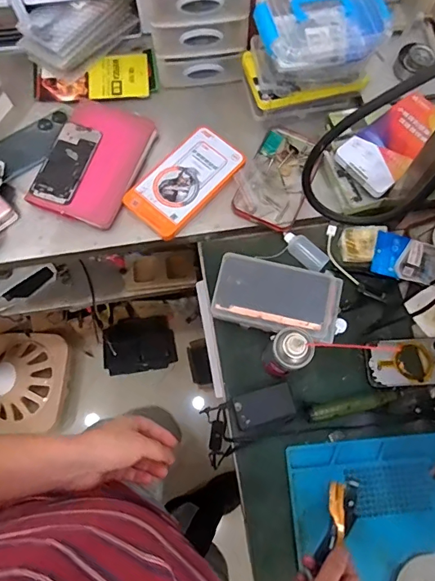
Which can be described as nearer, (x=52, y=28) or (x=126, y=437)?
(x=126, y=437)

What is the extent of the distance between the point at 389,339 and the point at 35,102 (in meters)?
0.710

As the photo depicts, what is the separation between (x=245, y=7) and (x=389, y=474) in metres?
0.715

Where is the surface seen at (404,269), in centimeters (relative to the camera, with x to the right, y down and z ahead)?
(29.6, -3.3, 68.2)

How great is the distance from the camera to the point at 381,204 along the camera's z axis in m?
0.673

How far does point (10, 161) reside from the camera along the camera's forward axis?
706mm

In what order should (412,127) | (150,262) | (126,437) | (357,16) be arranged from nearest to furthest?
(126,437), (357,16), (412,127), (150,262)

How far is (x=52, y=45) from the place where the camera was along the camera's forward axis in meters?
0.715

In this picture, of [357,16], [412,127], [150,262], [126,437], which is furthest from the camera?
[150,262]

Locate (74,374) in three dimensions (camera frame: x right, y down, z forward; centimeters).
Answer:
(-44.6, 26.1, 137.3)

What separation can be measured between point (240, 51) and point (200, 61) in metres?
0.068

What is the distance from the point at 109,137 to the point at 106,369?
0.851 metres

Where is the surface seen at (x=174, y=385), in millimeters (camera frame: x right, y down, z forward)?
(-137, 301, 1395)

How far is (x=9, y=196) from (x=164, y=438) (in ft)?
1.468

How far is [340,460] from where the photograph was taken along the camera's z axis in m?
0.628

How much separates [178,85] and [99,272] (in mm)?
413

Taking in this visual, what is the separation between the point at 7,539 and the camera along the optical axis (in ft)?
0.992

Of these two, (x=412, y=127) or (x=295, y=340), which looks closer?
(x=295, y=340)

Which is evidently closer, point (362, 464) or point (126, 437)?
point (126, 437)

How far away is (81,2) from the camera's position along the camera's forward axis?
2.343ft

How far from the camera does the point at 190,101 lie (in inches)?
30.03

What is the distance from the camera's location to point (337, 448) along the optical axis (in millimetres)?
632

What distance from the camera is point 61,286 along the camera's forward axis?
37.19 inches
